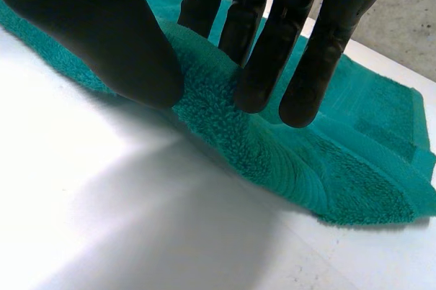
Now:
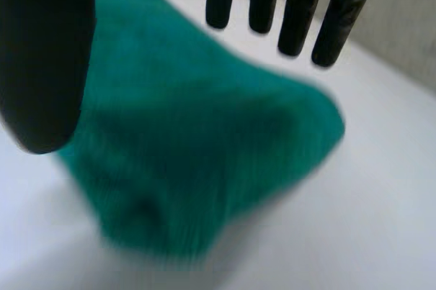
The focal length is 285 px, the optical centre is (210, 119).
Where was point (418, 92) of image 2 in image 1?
[412, 76]
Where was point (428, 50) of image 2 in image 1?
[418, 32]
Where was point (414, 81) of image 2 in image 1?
[407, 66]
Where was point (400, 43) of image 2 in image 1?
[388, 28]
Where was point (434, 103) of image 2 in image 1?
[429, 86]
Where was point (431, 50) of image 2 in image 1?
[421, 32]
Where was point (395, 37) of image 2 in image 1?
[383, 22]
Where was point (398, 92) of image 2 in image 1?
[392, 77]
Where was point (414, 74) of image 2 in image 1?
[406, 58]
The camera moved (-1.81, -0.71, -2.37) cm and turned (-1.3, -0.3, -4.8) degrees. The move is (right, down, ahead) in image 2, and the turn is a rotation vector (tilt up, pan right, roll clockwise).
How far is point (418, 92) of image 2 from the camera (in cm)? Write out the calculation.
Same point in image 1: (412, 76)
Lens distortion: small
Without the rotation = (412, 76) rotated by (1.3, 0.3, 4.8) degrees = (418, 86)
Shift in y = 86 − 92 = -6 px, too small to triangulate
Depth ≈ 52.5 cm
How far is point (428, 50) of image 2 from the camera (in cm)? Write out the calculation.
Same point in image 1: (418, 32)
Lens distortion: small
Without the rotation = (418, 32) rotated by (1.3, 0.3, 4.8) degrees = (429, 43)
Shift in y = 43 − 50 = -7 px, too small to triangulate
Depth ≈ 54.0 cm
